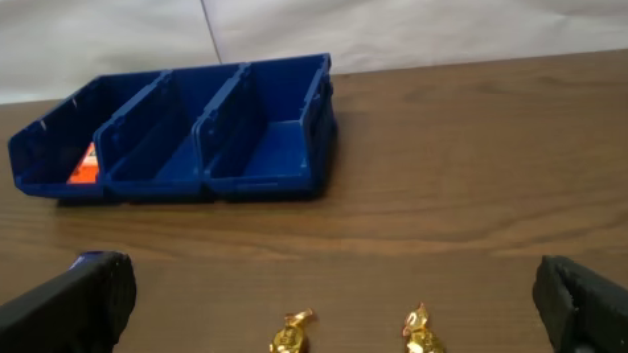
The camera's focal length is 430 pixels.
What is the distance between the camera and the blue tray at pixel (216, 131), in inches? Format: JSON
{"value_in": 15.5}
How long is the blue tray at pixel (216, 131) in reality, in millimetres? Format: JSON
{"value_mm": 310}
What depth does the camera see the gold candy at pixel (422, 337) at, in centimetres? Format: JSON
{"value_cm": 25.6}
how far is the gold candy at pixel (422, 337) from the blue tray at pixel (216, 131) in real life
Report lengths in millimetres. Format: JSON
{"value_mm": 243}
